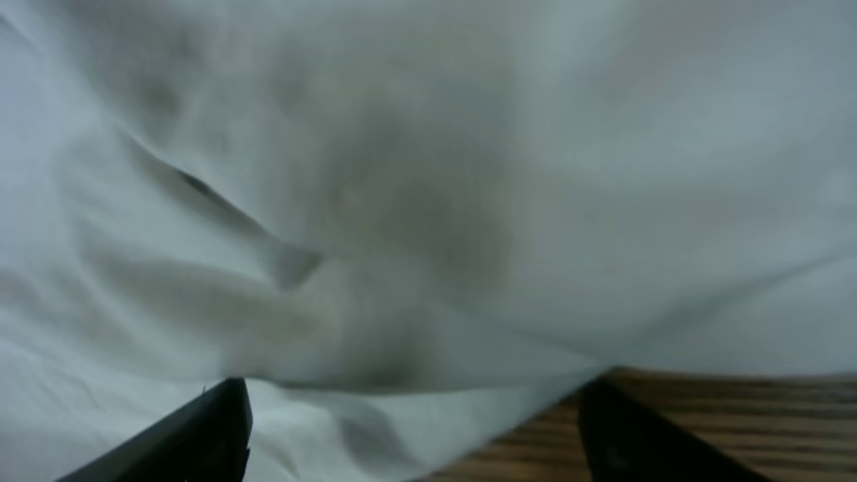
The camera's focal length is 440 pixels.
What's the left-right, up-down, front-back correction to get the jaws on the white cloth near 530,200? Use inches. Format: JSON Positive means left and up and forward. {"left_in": -0.9, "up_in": 1.6, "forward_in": 0.5}
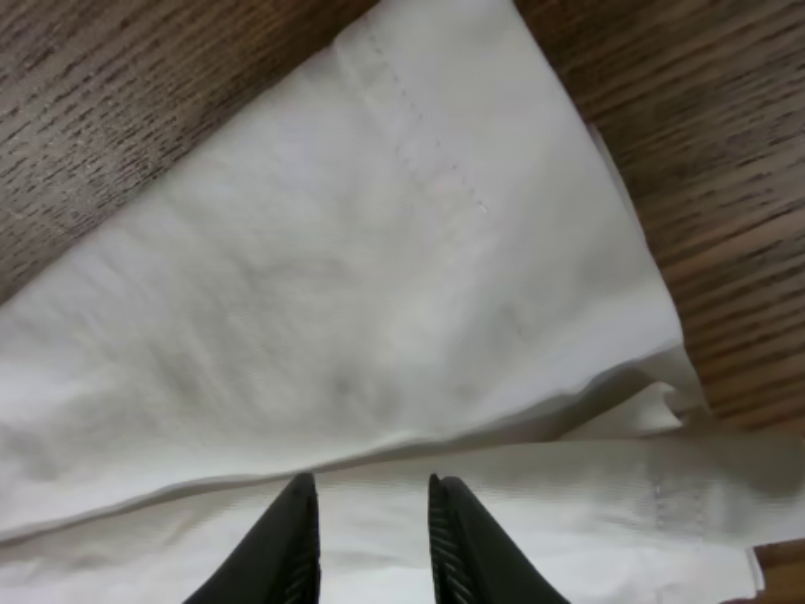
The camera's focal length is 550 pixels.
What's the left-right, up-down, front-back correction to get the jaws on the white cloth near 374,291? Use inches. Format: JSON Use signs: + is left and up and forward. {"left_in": 0.1, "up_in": 1.0, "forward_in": 1.3}
